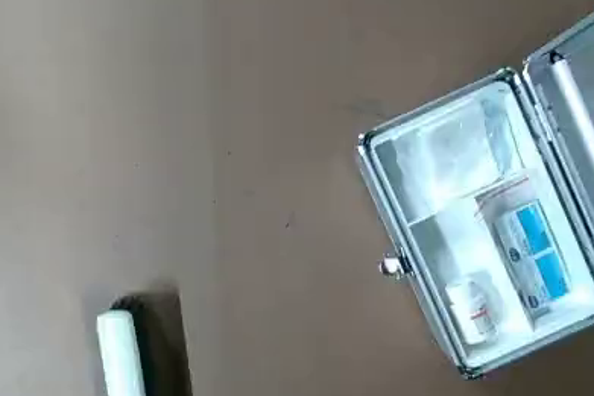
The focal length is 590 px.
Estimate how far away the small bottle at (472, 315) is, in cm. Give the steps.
True size: about 6.1 cm
Edge pixels: (461, 280), (481, 342)
Size in the image = sqrt((481 - 461)^2 + (342 - 280)^2) = 65 px
Distance = focal length * true size / size in the image = 590 * 6.1 / 65 = 55.4 cm
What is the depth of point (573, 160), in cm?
53.0
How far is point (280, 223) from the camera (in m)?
0.656
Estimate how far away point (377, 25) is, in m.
0.646
